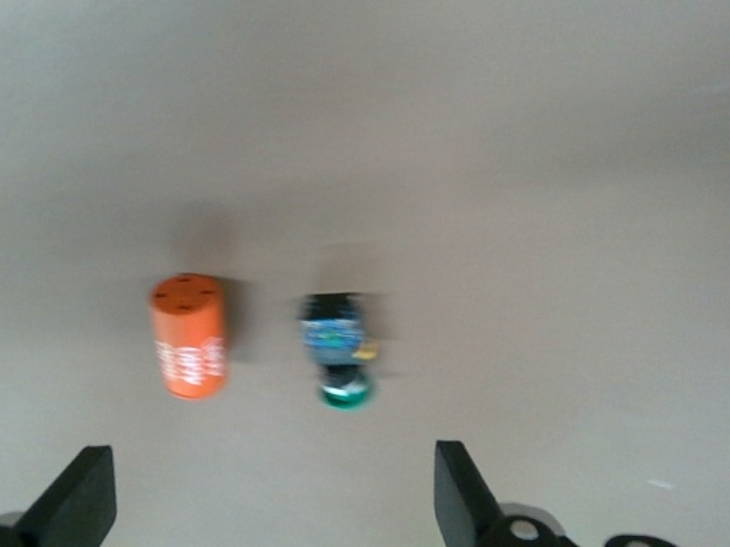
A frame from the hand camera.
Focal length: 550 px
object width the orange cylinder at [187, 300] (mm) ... 46
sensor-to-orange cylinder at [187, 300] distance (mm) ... 356
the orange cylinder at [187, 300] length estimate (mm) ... 88
